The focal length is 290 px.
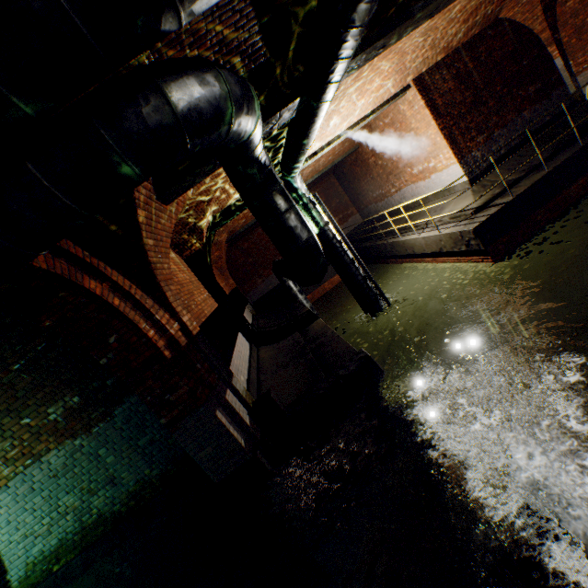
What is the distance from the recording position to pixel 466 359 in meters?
11.0

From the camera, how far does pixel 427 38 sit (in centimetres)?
781

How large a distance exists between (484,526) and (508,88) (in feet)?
42.6

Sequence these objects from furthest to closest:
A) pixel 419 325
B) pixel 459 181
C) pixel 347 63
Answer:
pixel 419 325 > pixel 459 181 > pixel 347 63

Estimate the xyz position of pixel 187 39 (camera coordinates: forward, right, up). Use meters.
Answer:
(2.84, -1.03, 2.46)

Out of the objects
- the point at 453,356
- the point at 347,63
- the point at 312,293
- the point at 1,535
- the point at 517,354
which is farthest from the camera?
the point at 312,293

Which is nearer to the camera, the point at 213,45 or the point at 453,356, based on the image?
the point at 213,45

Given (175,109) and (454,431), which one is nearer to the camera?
(175,109)

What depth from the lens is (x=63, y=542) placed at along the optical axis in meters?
4.86

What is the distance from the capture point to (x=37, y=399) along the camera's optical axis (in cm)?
448

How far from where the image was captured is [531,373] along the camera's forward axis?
8719 millimetres

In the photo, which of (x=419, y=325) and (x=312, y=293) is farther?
(x=312, y=293)

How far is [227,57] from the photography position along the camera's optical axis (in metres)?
3.34

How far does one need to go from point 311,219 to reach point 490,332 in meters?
7.60

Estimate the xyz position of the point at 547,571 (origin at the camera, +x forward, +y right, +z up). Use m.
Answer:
(1.91, 1.65, -1.81)

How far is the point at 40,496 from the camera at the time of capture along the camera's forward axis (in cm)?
473

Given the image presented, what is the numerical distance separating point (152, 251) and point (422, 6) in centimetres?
571

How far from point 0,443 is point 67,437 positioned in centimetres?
92

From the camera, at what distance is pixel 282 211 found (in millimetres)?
4107

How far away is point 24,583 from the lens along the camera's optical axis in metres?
4.85

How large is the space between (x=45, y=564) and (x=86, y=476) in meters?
1.67

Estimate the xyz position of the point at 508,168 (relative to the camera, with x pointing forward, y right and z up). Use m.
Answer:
(9.77, 7.11, 4.16)

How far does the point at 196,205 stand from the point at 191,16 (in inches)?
243
